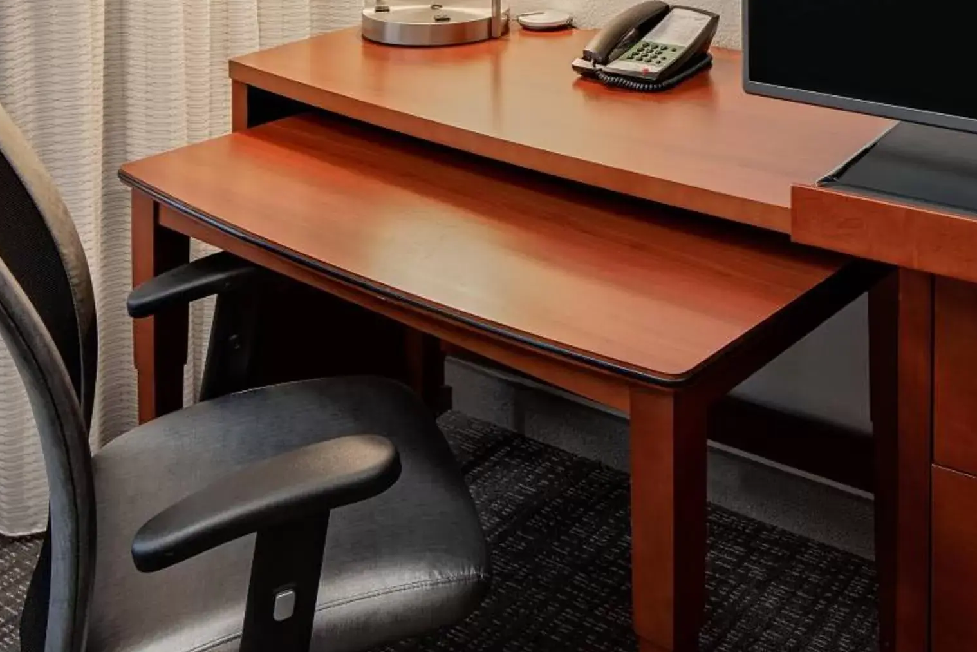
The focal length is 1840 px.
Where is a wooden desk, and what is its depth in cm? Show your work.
Pixel: (569, 116)
Edges: (228, 64), (842, 162)
Span in the image = √((842 - 228)² + (162 - 64)²) = 622 px
Real span ≈ 84.7 cm
Depth = focal length · real span / span in the image = 1840 · 84.7 / 622 = 250.6 cm
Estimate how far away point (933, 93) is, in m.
2.114
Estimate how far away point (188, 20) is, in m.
3.097
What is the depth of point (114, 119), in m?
3.042
